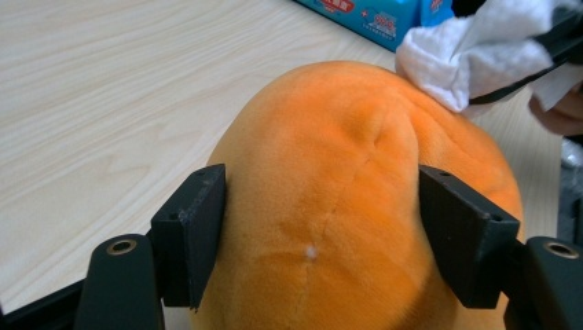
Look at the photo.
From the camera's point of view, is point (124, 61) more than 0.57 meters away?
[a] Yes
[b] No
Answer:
b
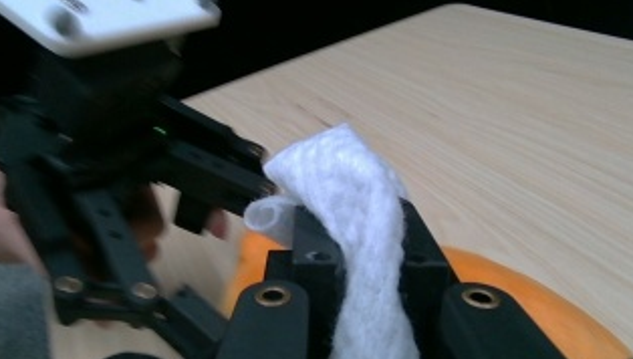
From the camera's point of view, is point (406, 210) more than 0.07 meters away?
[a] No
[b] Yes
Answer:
b
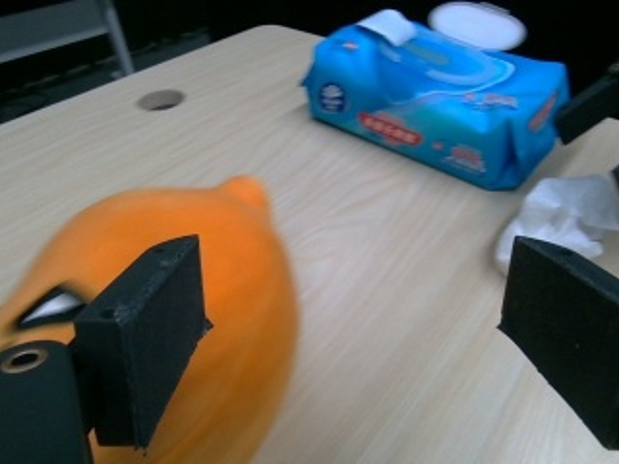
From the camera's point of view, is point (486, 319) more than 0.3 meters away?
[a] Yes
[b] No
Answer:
b
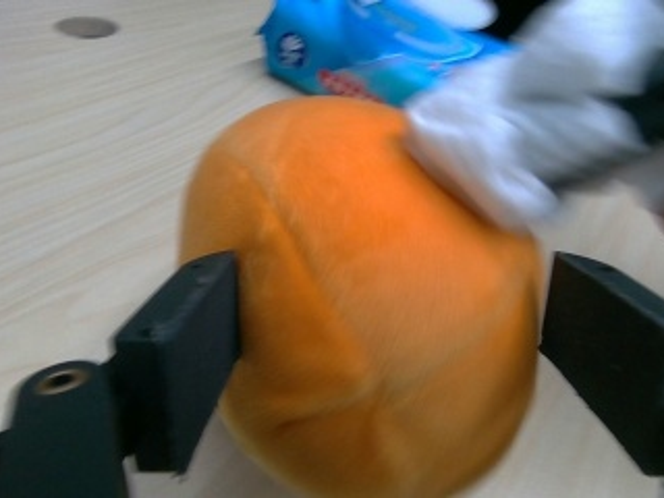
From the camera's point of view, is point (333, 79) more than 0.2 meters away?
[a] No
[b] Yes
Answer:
b
